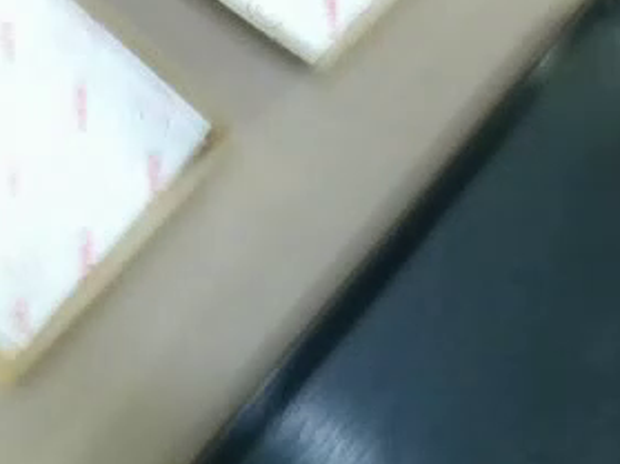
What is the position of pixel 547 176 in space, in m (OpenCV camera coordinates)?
(0.114, -0.029, 0.377)

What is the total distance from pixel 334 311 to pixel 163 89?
0.407 ft

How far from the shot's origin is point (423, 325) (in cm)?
35.6

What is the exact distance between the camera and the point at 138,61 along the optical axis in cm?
35.3

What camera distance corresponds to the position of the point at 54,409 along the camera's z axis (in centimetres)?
32.7

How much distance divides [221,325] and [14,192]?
108 millimetres

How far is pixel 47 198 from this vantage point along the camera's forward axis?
337 mm

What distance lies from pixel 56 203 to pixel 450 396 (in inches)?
7.64

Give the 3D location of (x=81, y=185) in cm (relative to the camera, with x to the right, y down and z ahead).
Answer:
(-9.9, -2.2, 34.1)

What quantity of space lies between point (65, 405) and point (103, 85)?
0.465 ft

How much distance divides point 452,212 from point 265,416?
0.12m

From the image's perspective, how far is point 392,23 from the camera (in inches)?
14.89

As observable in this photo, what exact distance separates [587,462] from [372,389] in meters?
0.12

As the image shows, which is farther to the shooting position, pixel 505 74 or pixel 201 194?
pixel 505 74

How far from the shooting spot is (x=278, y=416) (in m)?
0.34

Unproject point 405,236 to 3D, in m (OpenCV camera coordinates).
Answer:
(0.042, 0.002, 0.356)

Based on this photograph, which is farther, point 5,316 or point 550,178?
point 550,178

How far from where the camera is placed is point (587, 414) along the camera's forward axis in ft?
1.21

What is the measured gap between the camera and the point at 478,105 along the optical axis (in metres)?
0.38

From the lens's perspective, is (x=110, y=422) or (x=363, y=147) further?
(x=363, y=147)

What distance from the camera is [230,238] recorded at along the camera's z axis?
351 millimetres
